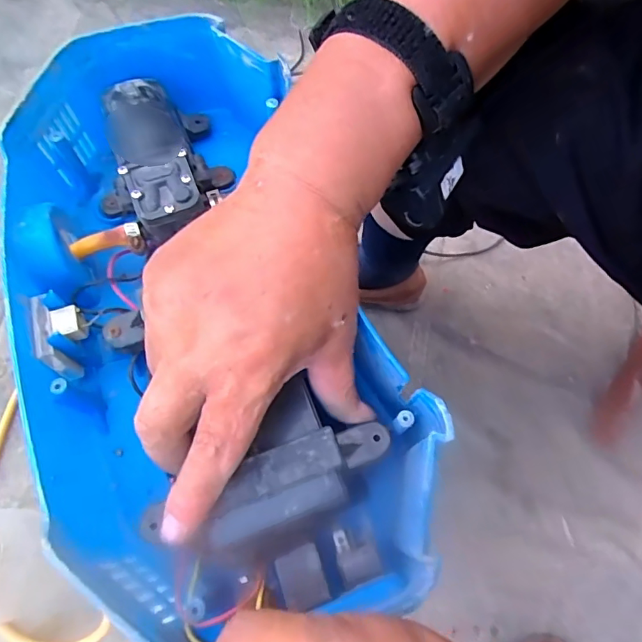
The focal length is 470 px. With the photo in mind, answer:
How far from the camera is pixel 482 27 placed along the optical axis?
0.213 m

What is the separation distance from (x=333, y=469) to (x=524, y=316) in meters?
0.580

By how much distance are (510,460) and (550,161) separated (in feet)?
1.527

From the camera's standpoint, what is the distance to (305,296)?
0.203 metres

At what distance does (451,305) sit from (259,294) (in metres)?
0.564

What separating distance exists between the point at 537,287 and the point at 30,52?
1227mm

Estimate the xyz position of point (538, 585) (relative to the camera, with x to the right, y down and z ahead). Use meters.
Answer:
(0.266, 0.322, 0.591)

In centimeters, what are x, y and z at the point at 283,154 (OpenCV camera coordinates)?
(-1.7, -7.5, 21.0)

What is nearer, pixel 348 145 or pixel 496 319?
pixel 348 145

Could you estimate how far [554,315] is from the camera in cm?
70.9

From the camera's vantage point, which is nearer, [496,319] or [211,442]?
[211,442]

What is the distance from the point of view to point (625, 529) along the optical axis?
1.975 feet

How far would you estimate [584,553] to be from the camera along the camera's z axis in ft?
1.969

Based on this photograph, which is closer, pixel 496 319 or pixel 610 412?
pixel 610 412

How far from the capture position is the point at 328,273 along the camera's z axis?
0.687 ft

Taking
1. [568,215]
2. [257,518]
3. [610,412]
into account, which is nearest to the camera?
[257,518]

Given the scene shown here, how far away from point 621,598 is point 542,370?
278 mm

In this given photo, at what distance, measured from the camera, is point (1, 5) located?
1140mm

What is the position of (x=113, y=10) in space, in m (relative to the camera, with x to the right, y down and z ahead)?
(-0.490, -0.734, 1.097)

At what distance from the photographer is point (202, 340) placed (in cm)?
19.6

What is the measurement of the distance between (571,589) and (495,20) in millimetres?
632

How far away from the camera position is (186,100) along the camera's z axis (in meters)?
0.373

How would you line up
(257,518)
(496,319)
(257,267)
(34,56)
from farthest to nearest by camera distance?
(34,56) → (496,319) → (257,518) → (257,267)
